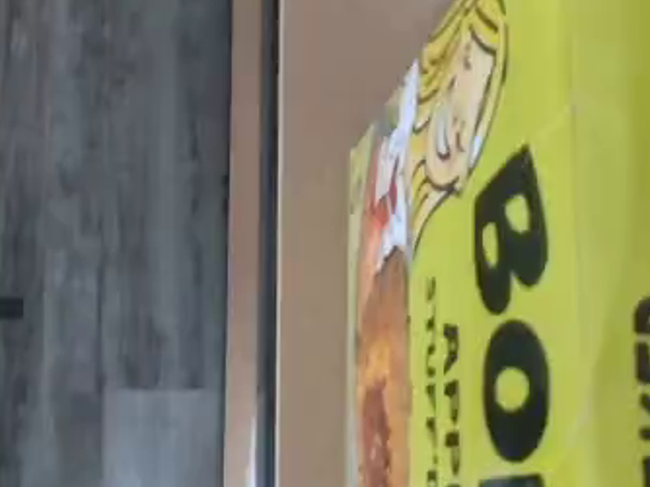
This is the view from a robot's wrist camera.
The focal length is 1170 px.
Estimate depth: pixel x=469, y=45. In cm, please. Looks like 18.9 cm.
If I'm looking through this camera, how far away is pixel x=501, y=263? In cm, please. It's 16.3 cm away.
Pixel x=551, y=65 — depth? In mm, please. It's about 151 mm away.
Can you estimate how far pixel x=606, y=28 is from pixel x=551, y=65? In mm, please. About 8 mm.
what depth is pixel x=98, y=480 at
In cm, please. Roughly 97.6 cm.
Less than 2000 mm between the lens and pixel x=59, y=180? Yes.
